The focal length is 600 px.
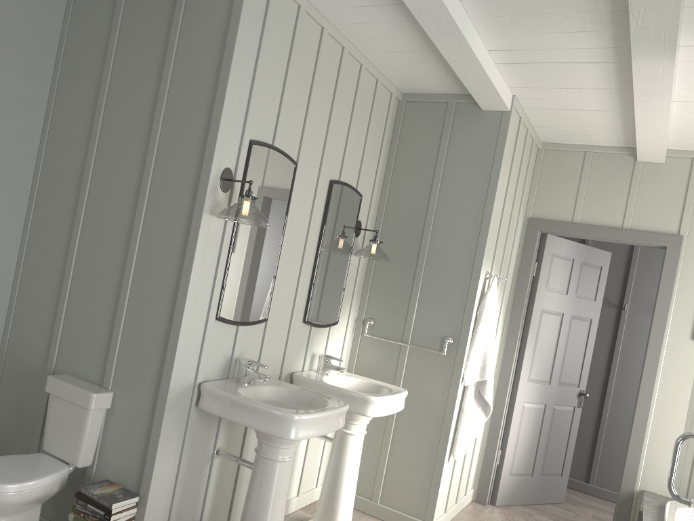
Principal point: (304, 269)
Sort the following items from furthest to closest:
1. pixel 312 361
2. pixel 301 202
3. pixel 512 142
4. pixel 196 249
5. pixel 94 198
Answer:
pixel 512 142 > pixel 312 361 > pixel 301 202 > pixel 94 198 > pixel 196 249

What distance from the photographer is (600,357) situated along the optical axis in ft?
17.7

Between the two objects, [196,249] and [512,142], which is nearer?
[196,249]

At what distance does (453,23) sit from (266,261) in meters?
1.39

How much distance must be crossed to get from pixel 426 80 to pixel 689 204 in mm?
2017

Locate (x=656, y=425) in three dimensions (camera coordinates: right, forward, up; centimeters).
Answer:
(237, 404, -105)

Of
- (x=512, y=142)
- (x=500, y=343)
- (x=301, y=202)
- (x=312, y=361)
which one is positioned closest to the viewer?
(x=301, y=202)

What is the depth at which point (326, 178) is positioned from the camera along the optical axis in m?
3.40

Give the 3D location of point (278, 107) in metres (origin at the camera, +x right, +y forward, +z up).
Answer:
(-0.13, 2.90, 0.78)

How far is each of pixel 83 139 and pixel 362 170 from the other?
5.41 ft

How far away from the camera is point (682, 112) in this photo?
11.3 feet

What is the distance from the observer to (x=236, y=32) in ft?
8.34

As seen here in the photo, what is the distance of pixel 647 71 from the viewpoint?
2.77 meters

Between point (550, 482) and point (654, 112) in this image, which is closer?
point (654, 112)

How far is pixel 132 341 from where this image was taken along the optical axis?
8.80ft

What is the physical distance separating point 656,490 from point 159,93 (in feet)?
13.1

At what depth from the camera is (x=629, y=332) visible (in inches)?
209

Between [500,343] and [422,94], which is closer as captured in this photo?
[422,94]

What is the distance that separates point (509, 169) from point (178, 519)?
289cm

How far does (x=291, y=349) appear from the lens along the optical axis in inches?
132

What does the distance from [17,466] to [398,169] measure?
111 inches

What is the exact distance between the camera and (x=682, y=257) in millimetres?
4045

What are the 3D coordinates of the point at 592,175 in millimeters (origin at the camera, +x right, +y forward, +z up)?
(2099, 4380, 691)
